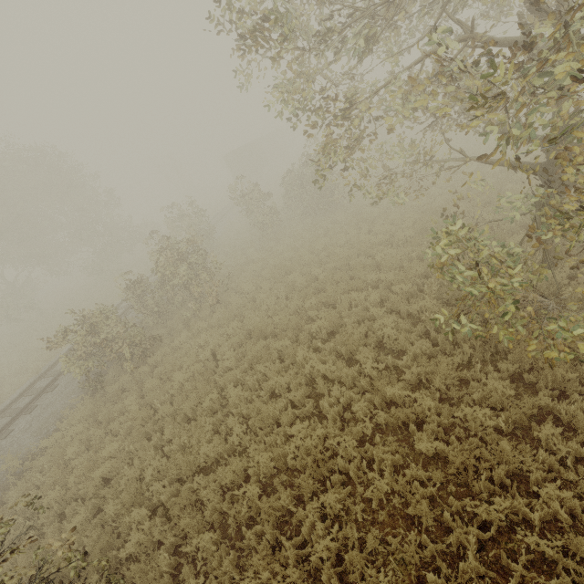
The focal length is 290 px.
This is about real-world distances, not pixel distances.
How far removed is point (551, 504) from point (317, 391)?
4.57 metres

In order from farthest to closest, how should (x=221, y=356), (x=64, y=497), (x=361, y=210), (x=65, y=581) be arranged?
(x=361, y=210), (x=221, y=356), (x=64, y=497), (x=65, y=581)

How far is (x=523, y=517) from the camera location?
4473 mm

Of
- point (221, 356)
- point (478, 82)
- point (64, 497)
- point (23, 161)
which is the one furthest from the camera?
point (23, 161)

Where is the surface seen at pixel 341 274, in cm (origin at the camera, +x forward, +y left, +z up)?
(1150, -196, 70)

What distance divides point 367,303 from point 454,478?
5.39m

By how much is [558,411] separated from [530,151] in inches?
196

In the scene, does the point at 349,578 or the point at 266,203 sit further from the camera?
the point at 266,203

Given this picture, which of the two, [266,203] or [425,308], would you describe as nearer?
[425,308]

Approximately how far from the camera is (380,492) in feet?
17.9

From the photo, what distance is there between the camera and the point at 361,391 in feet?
24.2

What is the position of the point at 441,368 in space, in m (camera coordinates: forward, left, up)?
(6.37, -3.25, -1.66)

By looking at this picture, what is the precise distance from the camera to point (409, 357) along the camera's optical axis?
24.6ft

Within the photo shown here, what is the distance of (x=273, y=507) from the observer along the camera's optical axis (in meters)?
5.45

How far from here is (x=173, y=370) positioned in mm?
10867

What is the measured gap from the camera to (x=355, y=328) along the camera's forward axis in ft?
29.4

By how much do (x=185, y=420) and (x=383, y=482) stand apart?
246 inches

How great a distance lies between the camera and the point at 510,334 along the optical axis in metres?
5.45

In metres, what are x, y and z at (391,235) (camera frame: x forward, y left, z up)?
(13.54, -4.63, 2.60)

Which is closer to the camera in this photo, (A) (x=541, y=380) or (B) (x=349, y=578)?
(B) (x=349, y=578)

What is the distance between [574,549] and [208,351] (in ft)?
32.0
